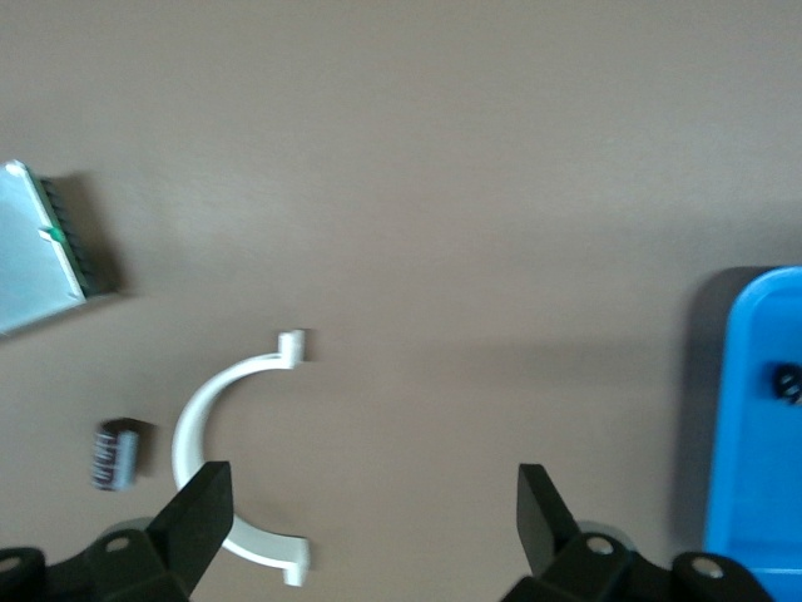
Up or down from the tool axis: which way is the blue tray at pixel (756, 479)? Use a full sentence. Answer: For pointing at the blue tray at pixel (756, 479), the required vertical shift in the tool frame is down.
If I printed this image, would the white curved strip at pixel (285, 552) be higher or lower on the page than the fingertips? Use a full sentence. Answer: The white curved strip at pixel (285, 552) is lower in the image.
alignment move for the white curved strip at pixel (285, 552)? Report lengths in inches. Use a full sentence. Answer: Aligning the claw with the white curved strip at pixel (285, 552) in the gripper frame takes 3.3 inches to the left and 5.8 inches down.
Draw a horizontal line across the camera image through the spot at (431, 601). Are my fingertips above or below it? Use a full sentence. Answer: The fingertips appear above the spot at (431, 601) in the camera image.
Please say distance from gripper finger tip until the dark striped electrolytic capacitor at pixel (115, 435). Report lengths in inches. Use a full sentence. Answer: Distance from the claw tips to the dark striped electrolytic capacitor at pixel (115, 435) is estimated at 11.1 inches.
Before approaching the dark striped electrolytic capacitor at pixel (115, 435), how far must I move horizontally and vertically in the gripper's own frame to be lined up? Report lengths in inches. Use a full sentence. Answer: The sideways and vertical offset from the gripper's axis to the dark striped electrolytic capacitor at pixel (115, 435) is 8.0 inches to the left and 2.0 inches down.
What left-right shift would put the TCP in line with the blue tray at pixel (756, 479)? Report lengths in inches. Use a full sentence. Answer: The side-to-side move that centers the gripper on the blue tray at pixel (756, 479) is 10.8 inches to the right.
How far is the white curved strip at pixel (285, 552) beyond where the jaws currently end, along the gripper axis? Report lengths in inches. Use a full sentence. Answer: Measured along the approach axis, the fingertips are short of the white curved strip at pixel (285, 552) by 7.9 inches.
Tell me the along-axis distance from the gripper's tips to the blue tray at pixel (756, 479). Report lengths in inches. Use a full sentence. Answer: The approach depth from the fingertips to the blue tray at pixel (756, 479) is about 7.6 inches.
